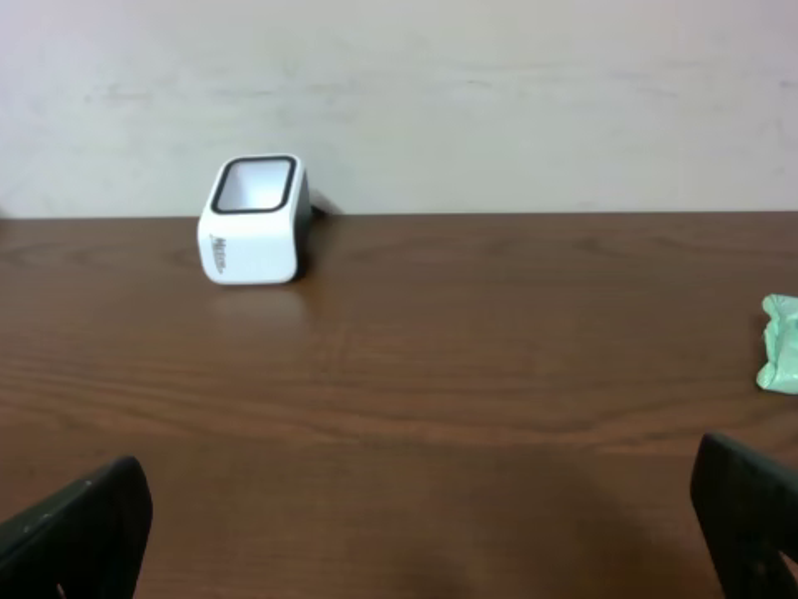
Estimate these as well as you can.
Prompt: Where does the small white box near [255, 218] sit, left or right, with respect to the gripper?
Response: left

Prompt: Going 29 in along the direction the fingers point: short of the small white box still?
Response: no

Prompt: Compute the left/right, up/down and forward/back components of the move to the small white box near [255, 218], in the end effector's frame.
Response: left: 5.3 in, down: 2.4 in, forward: 14.8 in

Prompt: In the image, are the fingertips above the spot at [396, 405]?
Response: no

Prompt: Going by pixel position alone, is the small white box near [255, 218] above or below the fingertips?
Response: above

